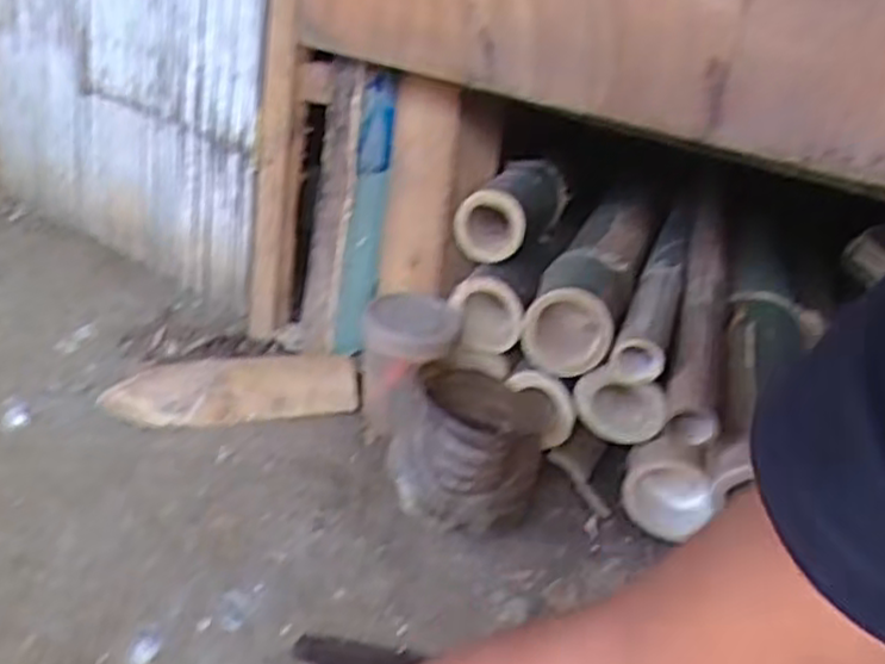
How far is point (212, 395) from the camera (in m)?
0.948
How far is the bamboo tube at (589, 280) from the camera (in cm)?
96.9
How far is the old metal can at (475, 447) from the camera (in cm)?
87.4
